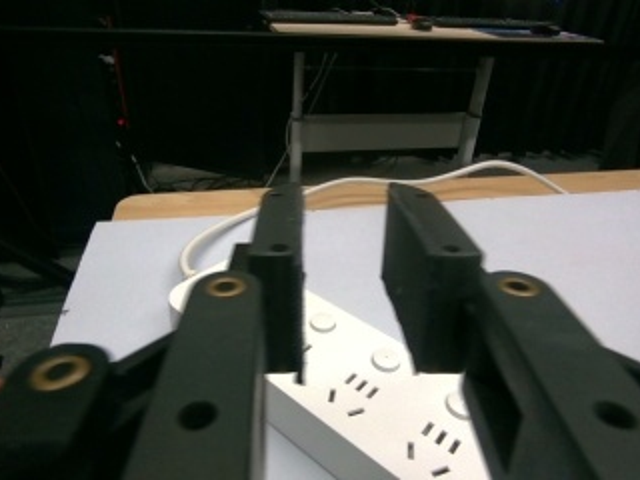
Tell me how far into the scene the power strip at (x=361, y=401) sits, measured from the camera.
Looks like 20.3 centimetres.
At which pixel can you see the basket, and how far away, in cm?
This photo doesn't show any basket.
